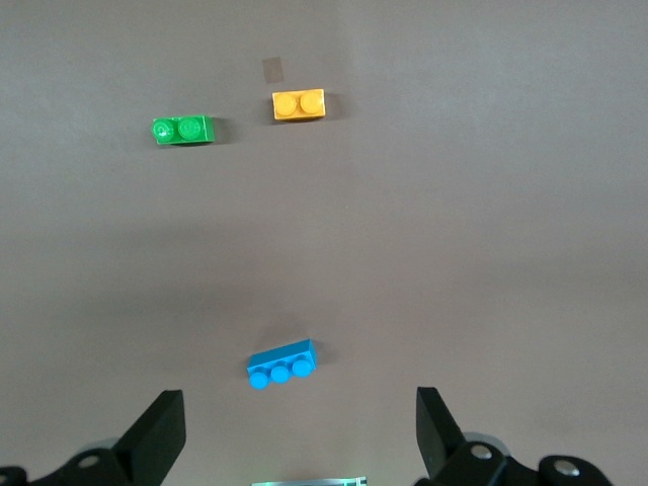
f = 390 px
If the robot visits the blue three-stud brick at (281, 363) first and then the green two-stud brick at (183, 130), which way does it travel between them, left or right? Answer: Left
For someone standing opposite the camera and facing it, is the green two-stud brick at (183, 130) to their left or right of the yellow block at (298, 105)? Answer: Right
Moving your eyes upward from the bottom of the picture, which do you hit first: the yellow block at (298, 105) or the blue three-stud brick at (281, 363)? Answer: The blue three-stud brick
